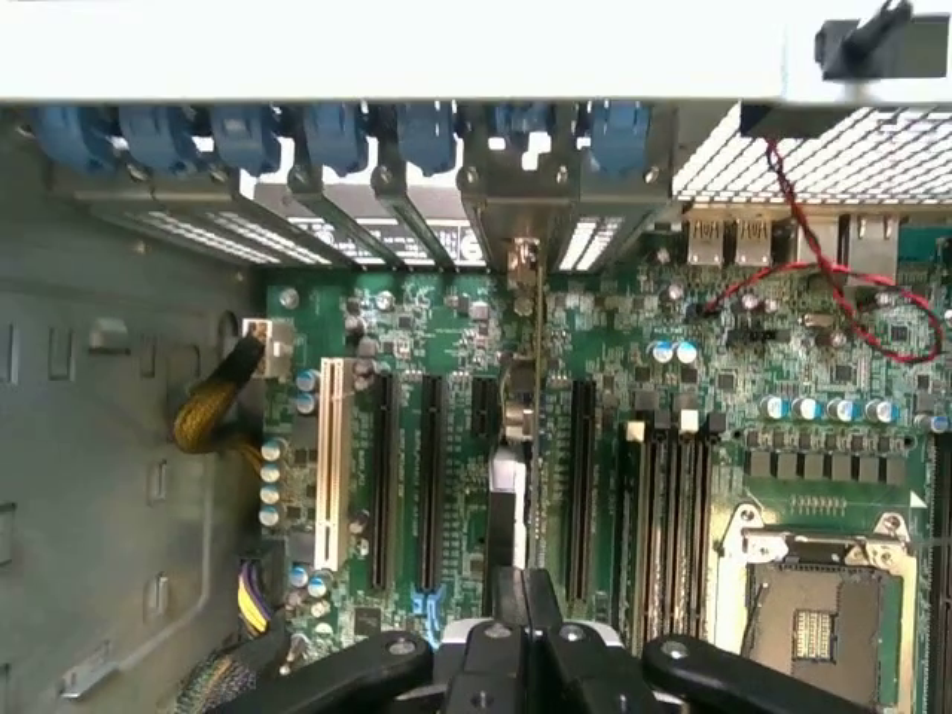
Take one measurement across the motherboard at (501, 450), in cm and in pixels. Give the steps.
True size: about 27.8 cm
Edge pixels: (265, 430), (938, 488)
Size in the image = sqrt((938 - 265)^2 + (488 - 430)^2) = 675 px
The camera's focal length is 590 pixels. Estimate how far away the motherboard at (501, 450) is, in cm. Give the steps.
Depth = focal length * true size / size in the image = 590 * 27.8 / 675 = 24.3 cm
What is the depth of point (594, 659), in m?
0.089
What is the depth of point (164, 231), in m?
0.173
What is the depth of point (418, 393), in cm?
24.9
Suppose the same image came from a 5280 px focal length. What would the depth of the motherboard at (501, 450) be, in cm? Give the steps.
Depth = focal length * true size / size in the image = 5280 * 27.8 / 675 = 217.5 cm
